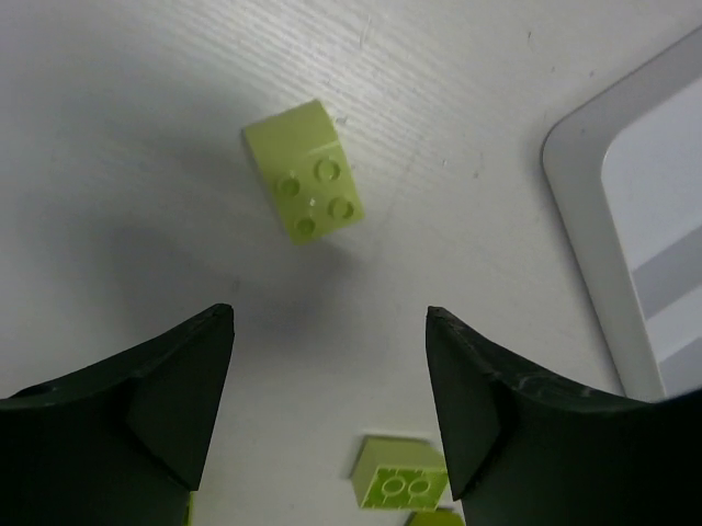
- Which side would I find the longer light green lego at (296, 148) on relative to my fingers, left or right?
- left
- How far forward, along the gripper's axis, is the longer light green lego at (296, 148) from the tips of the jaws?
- about 2.1 in
